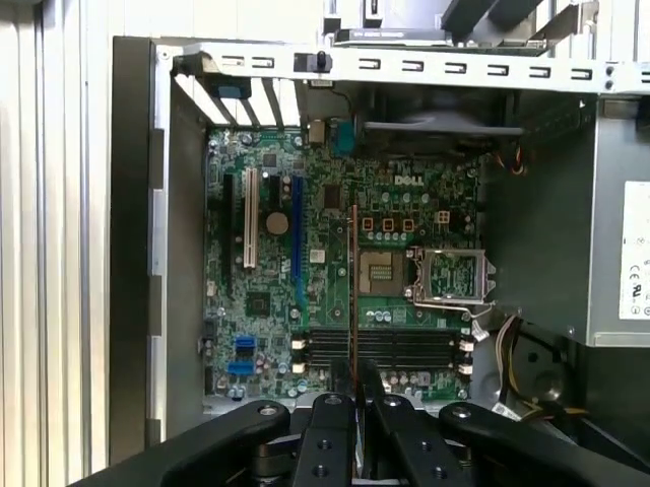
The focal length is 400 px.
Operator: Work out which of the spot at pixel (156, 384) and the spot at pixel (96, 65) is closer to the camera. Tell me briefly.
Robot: Closer: the spot at pixel (156, 384)
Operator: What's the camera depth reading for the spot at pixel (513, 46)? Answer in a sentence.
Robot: That's 12.3 in.
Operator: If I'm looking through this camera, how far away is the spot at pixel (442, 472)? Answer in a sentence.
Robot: It's about 3.1 in away.
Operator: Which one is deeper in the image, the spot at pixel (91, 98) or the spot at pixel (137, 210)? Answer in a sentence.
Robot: The spot at pixel (91, 98) is further.
